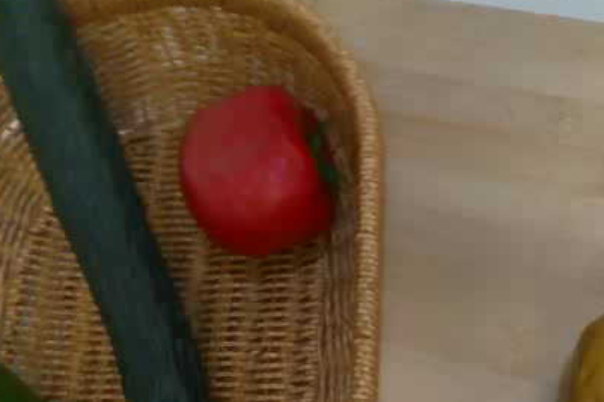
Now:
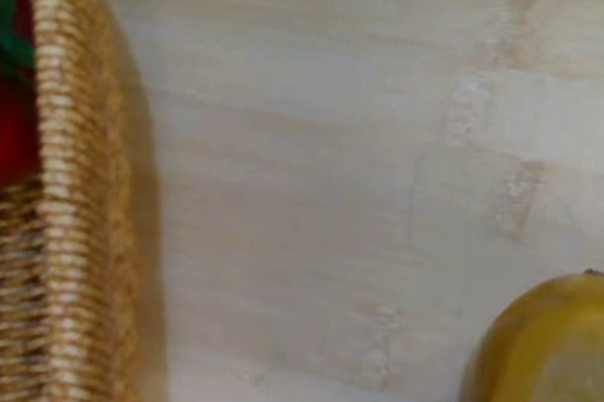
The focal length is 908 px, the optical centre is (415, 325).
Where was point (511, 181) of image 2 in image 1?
[599, 260]
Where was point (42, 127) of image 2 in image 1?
[362, 197]
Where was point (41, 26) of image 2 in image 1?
[365, 148]
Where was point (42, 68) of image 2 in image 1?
[364, 168]
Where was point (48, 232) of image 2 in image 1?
[362, 248]
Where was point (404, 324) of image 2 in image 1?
[529, 338]
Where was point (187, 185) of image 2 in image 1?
[401, 252]
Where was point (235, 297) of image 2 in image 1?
[426, 317]
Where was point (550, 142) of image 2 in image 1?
out of view
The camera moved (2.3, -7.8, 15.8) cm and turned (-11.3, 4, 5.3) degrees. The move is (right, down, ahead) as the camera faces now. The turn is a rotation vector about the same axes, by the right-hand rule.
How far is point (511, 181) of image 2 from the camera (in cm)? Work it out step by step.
Match in image 1: (599, 260)
Lens distortion: small
Corrected for the turn = (599, 260) rotated by (11.3, -4, -5.3) degrees = (524, 63)
Disparity in y = 63 - 181 = -118 px
Pixels from centre = 63 - 325 = -262 px
Depth = (focal length * move down - pixels from centre * move ahead) / disparity = (908 * (-7.8) - (-262) * 15.8) / (-118) = (-7082.4 - (-4139.6)) / (-118) = -2942.8 / (-118) = 24.9 cm
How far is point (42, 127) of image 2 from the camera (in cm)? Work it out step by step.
Match in image 1: (362, 197)
Lens distortion: small
Corrected for the turn = (362, 197) rotated by (11.3, -4, -5.3) degrees = (273, 14)
Disparity in x = 273 - 42 = 231 px
Pixels from centre = 273 - 415 = -142 px
Depth = (focal length * move right - pixels from centre * move ahead) / disparity = (908 * 2.3 - (-142) * 15.8) / 231 = (2088.4 - (-2243.6)) / 231 = 4332 / 231 = 18.8 cm
